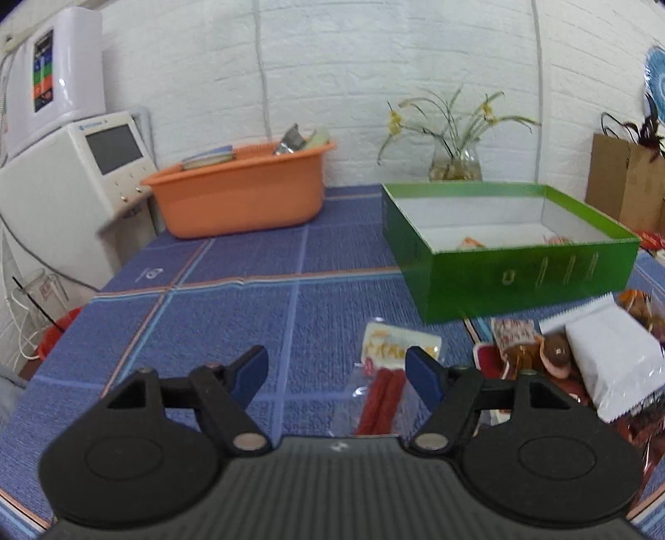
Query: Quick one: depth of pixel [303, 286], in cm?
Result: 32.5
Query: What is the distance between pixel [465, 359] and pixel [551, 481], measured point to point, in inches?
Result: 7.4
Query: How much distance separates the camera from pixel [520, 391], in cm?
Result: 7.7
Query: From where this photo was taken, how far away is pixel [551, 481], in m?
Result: 0.039
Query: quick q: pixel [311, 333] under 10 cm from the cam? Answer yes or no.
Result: no
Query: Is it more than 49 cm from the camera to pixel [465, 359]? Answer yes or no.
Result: no
